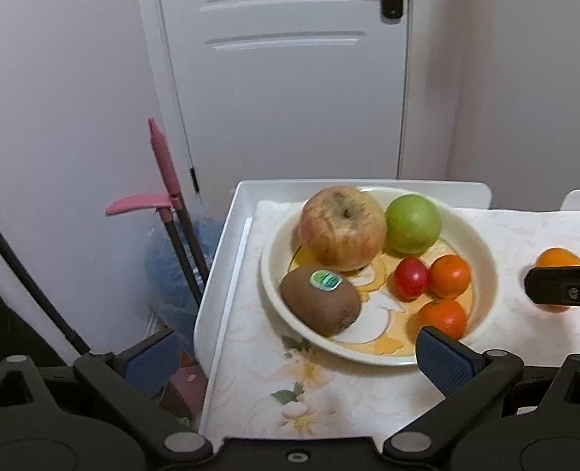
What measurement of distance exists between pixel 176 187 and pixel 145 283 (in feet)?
2.310

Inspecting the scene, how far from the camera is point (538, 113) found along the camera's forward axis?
65.9 cm

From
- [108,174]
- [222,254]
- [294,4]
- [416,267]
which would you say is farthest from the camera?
[294,4]

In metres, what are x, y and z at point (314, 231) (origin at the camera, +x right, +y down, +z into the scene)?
(0.019, -0.003, 0.293)

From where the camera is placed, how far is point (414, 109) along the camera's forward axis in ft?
3.836

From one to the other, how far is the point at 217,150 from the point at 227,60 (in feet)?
1.102

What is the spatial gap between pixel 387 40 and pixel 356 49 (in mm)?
100

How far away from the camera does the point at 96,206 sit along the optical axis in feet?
2.805

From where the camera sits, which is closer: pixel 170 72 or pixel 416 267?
pixel 416 267

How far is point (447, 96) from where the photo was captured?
3.701ft

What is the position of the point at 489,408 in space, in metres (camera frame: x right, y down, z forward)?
(0.042, 0.036, 0.067)

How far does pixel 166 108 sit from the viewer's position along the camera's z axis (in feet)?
3.966

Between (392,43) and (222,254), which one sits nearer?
(222,254)

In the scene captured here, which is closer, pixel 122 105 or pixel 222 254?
pixel 222 254

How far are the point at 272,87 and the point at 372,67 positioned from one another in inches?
12.63

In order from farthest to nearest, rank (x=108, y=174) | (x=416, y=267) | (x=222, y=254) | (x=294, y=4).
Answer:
(x=294, y=4) → (x=108, y=174) → (x=222, y=254) → (x=416, y=267)

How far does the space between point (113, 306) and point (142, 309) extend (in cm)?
17.2

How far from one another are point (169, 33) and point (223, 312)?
1.079 metres

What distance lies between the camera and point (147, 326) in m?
1.117

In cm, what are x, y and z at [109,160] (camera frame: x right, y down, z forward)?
(-47.3, -19.9, 91.3)

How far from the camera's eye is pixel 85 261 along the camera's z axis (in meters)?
0.803

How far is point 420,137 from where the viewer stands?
1.237m

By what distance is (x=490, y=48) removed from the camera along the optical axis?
2.756 ft
